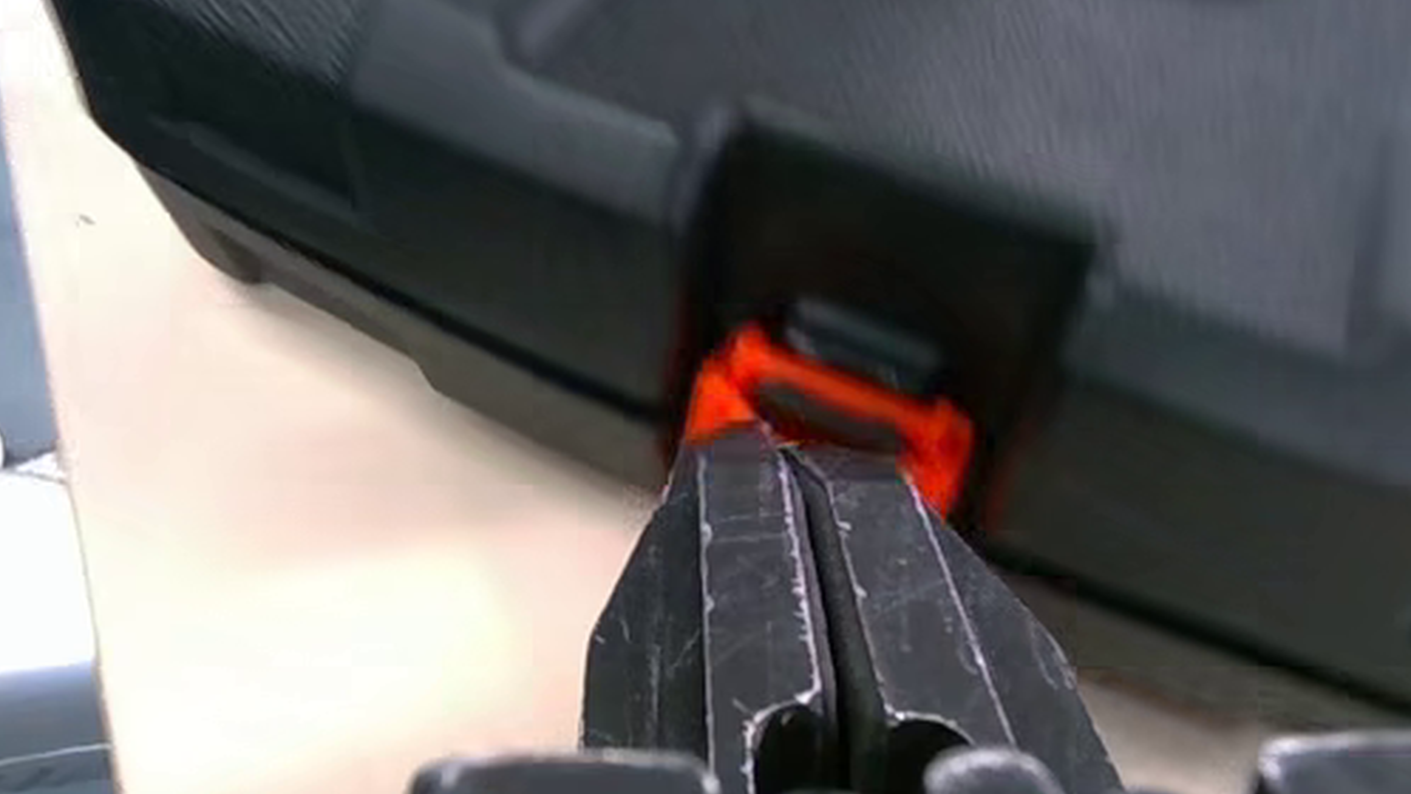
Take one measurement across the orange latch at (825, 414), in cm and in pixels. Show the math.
Physical size ≈ 2.9 cm
Edge pixels: (694, 375), (974, 458)
Size in pixels = √((974 − 694)² + (458 − 375)²) = 292 px
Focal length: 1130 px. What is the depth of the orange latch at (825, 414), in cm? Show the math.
Depth = focal length × physical size ÷ size in pixels = 1130 × 2.9 ÷ 292 = 11.2 cm
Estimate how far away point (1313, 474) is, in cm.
9.0
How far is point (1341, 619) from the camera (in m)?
0.102
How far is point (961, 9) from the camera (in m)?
0.112
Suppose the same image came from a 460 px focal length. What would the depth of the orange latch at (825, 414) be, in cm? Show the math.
Depth = focal length × physical size ÷ size in pixels = 460 × 2.9 ÷ 292 = 4.6 cm
